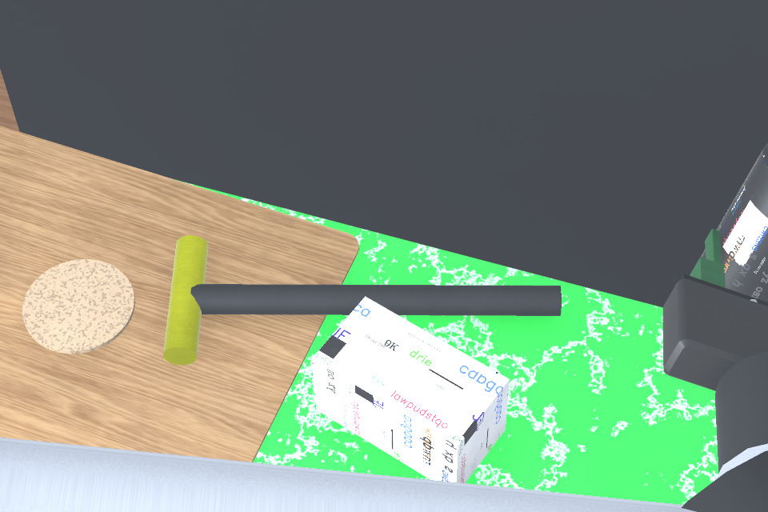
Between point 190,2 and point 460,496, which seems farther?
point 190,2

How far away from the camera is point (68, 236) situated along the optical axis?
1.343 m

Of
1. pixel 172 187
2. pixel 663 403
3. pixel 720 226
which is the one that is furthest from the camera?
pixel 172 187

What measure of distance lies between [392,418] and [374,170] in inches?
28.28

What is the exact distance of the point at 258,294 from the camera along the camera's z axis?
4.177ft

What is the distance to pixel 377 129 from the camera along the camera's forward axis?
1.788 meters

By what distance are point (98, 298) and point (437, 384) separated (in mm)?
311

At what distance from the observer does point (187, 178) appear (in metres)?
1.992

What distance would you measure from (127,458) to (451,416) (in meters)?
0.452

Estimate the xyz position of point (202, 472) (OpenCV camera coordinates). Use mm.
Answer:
(-83, 100, 728)

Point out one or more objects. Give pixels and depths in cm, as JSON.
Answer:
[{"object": "coaster", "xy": [78, 306], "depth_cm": 129.5}]

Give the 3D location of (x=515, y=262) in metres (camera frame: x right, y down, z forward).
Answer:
(0.158, 0.007, 1.900)

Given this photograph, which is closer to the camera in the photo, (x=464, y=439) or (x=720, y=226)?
(x=720, y=226)

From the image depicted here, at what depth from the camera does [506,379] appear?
116.5 centimetres

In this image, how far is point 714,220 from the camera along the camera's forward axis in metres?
1.720

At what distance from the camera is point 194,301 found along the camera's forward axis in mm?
1272

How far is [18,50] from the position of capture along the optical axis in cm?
189.6

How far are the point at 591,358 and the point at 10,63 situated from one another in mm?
958
